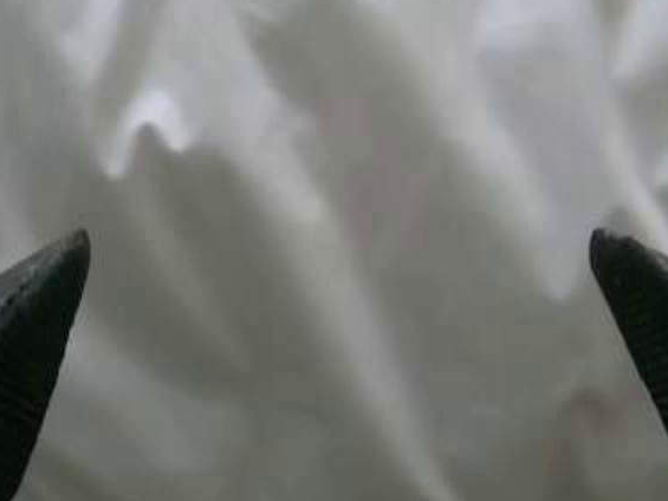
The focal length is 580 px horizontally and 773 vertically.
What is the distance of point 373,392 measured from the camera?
0.21m

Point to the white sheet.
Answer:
(335, 90)

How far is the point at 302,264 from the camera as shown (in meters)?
0.20

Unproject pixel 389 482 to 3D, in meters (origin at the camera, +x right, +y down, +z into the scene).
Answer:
(0.020, 0.064, 0.215)

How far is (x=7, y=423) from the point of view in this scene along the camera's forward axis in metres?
0.09

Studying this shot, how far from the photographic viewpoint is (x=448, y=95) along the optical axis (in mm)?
195

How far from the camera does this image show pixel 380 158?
20.0 cm

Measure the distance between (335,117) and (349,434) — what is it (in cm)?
8.5

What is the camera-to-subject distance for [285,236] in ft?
0.66

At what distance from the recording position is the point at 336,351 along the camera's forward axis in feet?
0.67

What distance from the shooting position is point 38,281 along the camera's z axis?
0.309 ft

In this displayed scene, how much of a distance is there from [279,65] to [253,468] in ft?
0.37

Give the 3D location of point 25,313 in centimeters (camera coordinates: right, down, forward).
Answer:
(-5.1, 0.8, 9.0)
